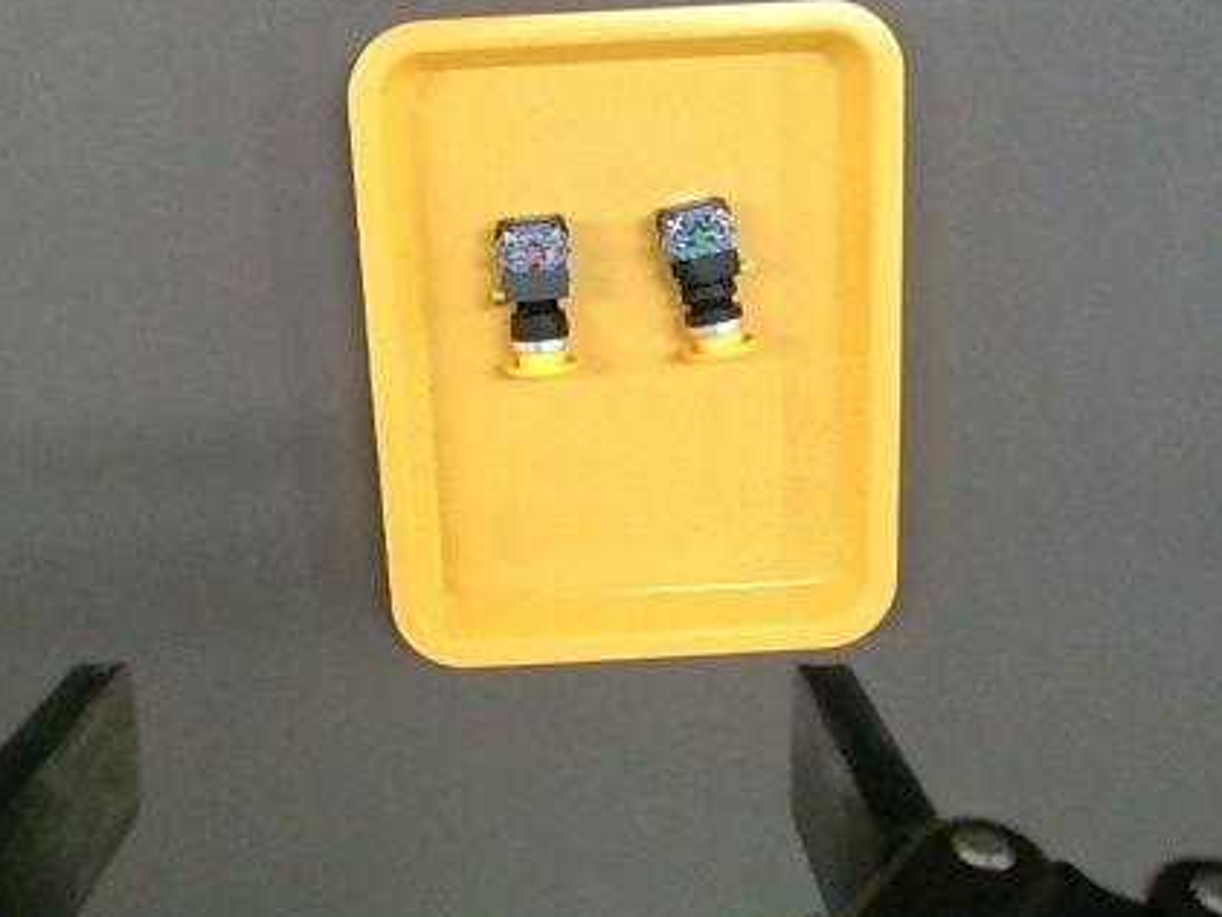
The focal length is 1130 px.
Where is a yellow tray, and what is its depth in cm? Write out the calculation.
Location: (640, 506)
Endpoints: (622, 14), (654, 654)
Apparent span = √((654 - 622)² + (654 - 14)²) = 641 px
True span ≈ 33.4 cm
Depth = focal length × true span / apparent span = 1130 × 33.4 / 641 = 58.9 cm
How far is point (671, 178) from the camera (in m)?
0.574
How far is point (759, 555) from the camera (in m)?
0.615
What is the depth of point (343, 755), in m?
0.642
